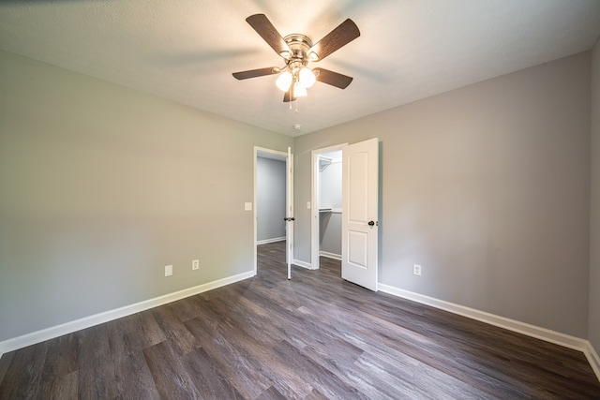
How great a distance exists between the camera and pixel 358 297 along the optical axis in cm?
276

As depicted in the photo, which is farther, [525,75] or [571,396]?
[525,75]

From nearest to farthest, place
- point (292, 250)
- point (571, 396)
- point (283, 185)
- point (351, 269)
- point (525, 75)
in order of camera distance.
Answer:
point (571, 396), point (525, 75), point (351, 269), point (292, 250), point (283, 185)

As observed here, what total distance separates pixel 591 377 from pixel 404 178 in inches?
82.5

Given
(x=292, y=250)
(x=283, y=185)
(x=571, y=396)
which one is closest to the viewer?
(x=571, y=396)

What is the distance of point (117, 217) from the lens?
2.25 m

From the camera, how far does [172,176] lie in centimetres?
264

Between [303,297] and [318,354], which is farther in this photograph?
[303,297]

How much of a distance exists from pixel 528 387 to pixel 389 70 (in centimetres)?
265

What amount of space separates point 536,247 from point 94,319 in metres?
4.27

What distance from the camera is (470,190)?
227 centimetres

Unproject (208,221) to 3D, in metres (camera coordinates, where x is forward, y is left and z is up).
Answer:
(2.97, 1.28, -0.30)

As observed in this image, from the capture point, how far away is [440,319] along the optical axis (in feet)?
7.30

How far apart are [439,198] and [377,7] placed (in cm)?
199

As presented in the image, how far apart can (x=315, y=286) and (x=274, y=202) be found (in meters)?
3.58

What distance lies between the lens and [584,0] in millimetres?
1308

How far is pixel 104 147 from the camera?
2176 mm

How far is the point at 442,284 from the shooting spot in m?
2.43

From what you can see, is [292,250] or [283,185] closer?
[292,250]

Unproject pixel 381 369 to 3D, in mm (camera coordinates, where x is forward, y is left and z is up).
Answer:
(1587, -605, -1266)

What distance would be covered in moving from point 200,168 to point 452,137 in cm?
311

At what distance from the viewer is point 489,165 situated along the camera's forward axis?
7.07 feet

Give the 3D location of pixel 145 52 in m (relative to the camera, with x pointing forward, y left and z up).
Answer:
(1.78, 1.29, 1.23)
